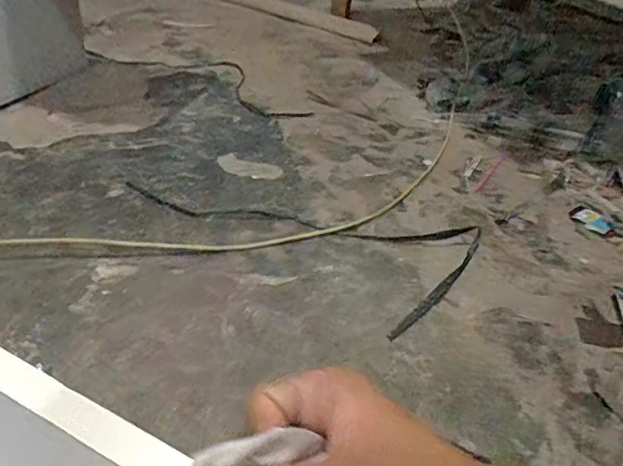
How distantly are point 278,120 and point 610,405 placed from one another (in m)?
1.025

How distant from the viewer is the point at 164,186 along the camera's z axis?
4.086 ft

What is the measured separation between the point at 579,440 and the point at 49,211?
1.066m

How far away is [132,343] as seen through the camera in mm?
879

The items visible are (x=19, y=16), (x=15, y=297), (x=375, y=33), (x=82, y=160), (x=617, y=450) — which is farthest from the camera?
(x=375, y=33)

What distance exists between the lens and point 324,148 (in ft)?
4.685

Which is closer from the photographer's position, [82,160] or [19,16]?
[82,160]

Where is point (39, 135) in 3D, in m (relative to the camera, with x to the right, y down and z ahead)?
(-0.774, -0.279, 1.530)

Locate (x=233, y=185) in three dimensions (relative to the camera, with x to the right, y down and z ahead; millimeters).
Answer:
(-188, -116, 1302)

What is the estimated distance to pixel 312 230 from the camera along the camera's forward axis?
1.153 meters

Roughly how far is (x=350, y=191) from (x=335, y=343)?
18.11 inches

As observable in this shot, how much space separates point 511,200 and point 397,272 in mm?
412

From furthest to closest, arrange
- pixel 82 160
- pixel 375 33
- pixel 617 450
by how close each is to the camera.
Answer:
pixel 375 33
pixel 82 160
pixel 617 450

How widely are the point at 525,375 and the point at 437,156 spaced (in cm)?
70.2

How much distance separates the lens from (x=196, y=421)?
78.8cm

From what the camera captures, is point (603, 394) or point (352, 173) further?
point (352, 173)

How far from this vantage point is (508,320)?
0.983 metres

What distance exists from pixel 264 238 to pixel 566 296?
60.7 centimetres

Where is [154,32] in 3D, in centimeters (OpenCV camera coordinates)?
(-57.8, -74.0, 198.6)

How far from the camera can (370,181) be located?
1.336m

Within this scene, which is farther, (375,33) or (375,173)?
(375,33)

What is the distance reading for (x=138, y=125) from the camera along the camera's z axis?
1472mm

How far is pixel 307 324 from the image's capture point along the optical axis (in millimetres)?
950
